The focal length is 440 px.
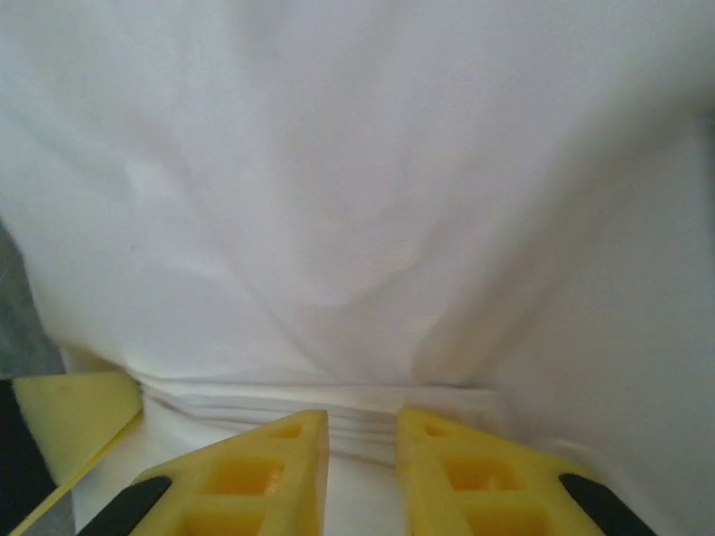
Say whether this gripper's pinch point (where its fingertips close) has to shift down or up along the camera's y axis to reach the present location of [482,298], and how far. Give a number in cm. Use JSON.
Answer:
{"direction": "up", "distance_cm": 2.8}

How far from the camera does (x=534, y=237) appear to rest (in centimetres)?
8.4

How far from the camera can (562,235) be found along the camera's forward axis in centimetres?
8.2

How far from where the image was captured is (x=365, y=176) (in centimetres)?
9.6

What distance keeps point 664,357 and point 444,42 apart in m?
0.070

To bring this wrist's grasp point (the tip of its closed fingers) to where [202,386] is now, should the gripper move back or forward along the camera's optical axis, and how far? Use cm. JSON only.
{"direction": "forward", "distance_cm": 4.2}

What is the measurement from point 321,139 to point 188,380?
0.089 metres

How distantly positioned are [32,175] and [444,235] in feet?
0.520

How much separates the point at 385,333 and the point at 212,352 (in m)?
0.060

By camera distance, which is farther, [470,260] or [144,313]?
[144,313]

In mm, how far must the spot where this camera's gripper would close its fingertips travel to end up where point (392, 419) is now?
8

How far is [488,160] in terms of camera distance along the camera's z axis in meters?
0.084

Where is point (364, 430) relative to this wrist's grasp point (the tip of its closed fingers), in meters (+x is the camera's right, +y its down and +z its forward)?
(0.000, 0.004, 0.009)

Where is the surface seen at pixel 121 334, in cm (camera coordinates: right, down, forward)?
(-8.6, 2.5, 15.6)

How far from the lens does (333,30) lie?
0.093 meters

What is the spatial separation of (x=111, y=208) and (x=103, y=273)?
2.5 centimetres

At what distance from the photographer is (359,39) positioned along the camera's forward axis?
3.57 inches

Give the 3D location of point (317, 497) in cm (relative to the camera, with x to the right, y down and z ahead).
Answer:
(-0.8, 4.1, 7.7)

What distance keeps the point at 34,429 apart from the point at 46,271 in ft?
0.222

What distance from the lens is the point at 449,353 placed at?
95 mm

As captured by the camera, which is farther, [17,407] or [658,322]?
[17,407]

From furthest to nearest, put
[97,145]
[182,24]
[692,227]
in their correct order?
[97,145] → [182,24] → [692,227]

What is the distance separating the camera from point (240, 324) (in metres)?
0.124

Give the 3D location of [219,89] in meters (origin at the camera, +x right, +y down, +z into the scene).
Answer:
(-0.038, -0.046, 0.115)

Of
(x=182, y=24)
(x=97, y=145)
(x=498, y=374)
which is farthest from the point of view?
(x=97, y=145)

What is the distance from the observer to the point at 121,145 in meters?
0.139

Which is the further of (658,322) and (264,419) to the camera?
(264,419)
